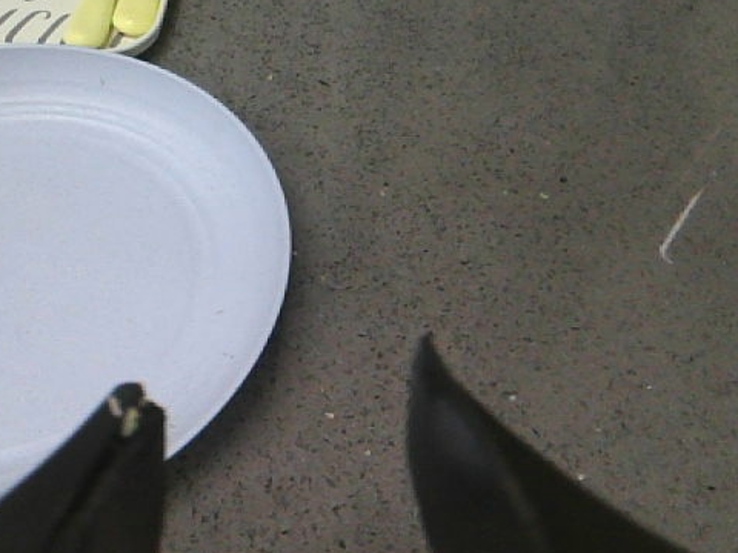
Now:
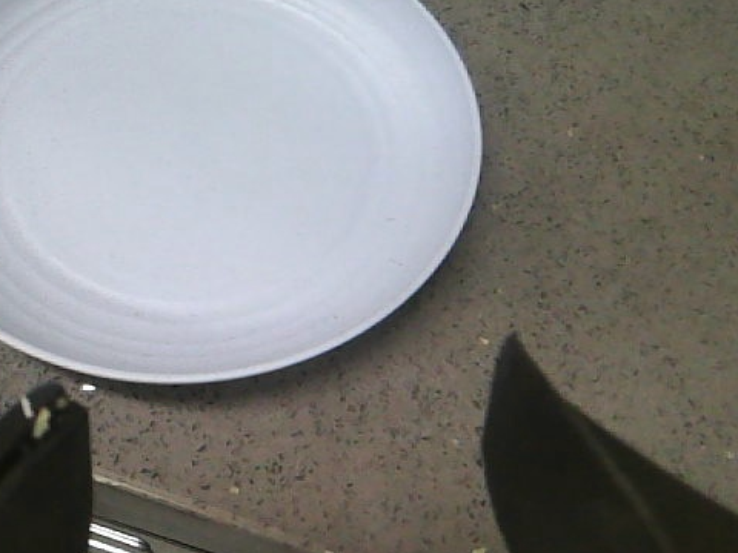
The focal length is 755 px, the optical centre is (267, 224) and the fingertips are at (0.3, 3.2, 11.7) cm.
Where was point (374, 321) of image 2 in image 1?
[206, 421]
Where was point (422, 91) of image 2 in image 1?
[232, 181]
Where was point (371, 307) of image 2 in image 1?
[205, 408]
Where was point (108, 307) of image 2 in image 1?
out of view
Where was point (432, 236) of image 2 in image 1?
[257, 322]
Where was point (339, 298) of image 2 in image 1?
[176, 405]
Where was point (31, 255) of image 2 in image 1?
out of view
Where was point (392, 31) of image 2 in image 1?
[195, 129]
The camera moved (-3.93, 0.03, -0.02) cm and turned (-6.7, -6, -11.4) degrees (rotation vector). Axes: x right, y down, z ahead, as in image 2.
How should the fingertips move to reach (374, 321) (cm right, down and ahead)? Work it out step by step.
Same point in image 1: (206, 421)
Lens distortion: small
Without the rotation = (206, 421) rotated by (6.7, 6, 11.4) degrees = (257, 321)
Shift in x = 257 - 374 = -117 px
Pixels from centre = 257 - 267 = -10 px
Depth = (focal length * move right - pixels from centre * move ahead) / shift = (755 * (-3.93) - (-10) * (-0.02)) / (-117) = (-2967.15 - 0.2) / (-117) = -2967.35 / (-117) = 25.4 cm
Right of the camera = (x - centre x) * depth / focal length = (374 - 267) * 25.4 / 755 = 3.6 cm
Down from the camera = (y - centre y) * depth / focal length = (321 - 224) * 25.4 / 755 = 3.3 cm
From the fingertips = (right, down, depth) - fingertips = (3.6, 3.3, 25.4) - (0.3, 3.2, 11.7) = (3.3, 0.1, 13.7) cm
Would closing now pinch that exact spot? no
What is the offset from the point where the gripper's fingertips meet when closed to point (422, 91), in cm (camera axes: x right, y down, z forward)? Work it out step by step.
Same point in image 1: (232, 181)
Lens distortion: small
Without the rotation = (232, 181) rotated by (6.7, 6, 11.4) degrees = (329, 94)
Shift in x = 329 - 422 = -93 px
Pixels from centre = 329 - 267 = 62 px
Depth = (focal length * move right - pixels from centre * move ahead) / shift = (755 * (-3.93) - 62 * (-0.02)) / (-93) = (-2967.15 - (-1.24)) / (-93) = -2965.91 / (-93) = 31.9 cm
Right of the camera = (x - centre x) * depth / focal length = (422 - 267) * 31.9 / 755 = 6.5 cm
Down from the camera = (y - centre y) * depth / focal length = (91 - 224) * 31.9 / 755 = -5.6 cm
From the fingertips = (right, down, depth) - fingertips = (6.5, -5.6, 31.9) - (0.3, 3.2, 11.7) = (6.2, -8.8, 20.2) cm
Would closing now pinch that exact spot? no
